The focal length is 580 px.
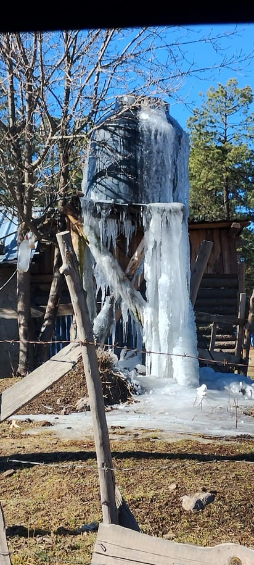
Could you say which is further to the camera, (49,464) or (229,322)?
(229,322)

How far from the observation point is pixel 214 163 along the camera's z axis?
25.2 metres

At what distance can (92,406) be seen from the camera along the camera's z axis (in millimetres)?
3529

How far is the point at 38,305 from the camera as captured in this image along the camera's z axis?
50.2ft

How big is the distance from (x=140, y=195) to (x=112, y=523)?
8.90 meters

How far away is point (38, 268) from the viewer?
1534 cm

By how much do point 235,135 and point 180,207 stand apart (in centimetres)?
1681

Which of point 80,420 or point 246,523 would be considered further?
point 80,420

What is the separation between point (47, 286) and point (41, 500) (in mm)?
10653

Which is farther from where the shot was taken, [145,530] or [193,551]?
[145,530]

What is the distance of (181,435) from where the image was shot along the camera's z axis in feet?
23.0

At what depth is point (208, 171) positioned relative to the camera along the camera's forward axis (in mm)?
25062

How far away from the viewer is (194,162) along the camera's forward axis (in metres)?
25.4

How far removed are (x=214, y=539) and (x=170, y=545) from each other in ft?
4.80

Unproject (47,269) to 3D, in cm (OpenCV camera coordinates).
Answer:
(-209, -34, 1529)

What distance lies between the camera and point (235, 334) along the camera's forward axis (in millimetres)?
15797

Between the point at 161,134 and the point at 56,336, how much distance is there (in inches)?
257

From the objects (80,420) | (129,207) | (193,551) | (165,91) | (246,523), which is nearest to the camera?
(193,551)

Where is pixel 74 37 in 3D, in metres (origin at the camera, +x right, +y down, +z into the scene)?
(-1.11, -5.20, 12.33)

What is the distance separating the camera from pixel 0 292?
1505 cm

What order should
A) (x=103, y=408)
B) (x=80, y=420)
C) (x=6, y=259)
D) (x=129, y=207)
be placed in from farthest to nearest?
(x=6, y=259) → (x=129, y=207) → (x=80, y=420) → (x=103, y=408)

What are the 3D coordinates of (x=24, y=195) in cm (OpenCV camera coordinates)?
(-232, -197, 1308)

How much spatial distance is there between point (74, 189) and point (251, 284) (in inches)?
575
